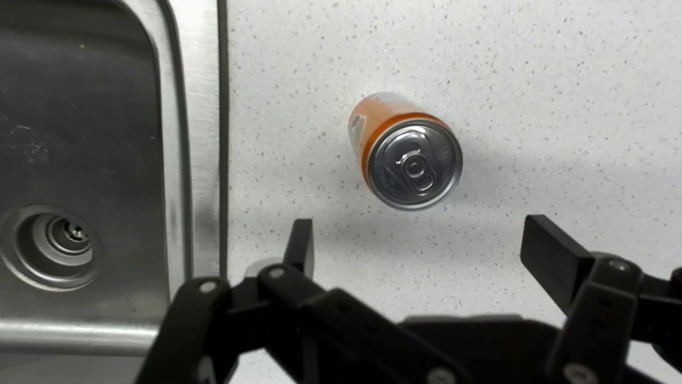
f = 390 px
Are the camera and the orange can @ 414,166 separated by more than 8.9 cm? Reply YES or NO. YES.
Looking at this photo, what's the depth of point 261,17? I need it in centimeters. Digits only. 27.4
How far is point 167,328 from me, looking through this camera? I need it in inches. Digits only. 3.7
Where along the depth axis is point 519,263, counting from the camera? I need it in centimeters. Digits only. 36.5
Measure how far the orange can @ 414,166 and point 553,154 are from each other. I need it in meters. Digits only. 0.183
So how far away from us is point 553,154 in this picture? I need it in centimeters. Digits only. 32.7
